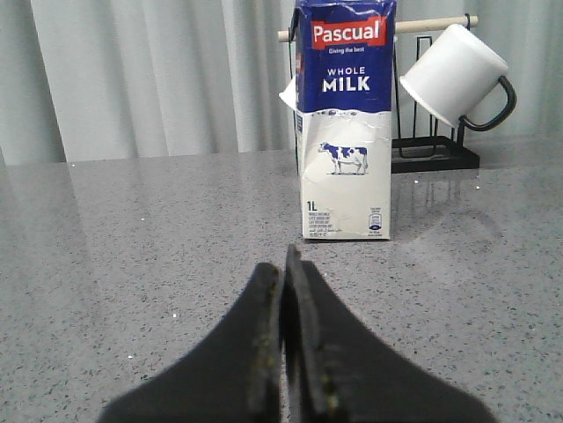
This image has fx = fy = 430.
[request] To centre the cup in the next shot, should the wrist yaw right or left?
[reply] right
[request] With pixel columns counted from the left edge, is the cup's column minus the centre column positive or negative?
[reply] positive
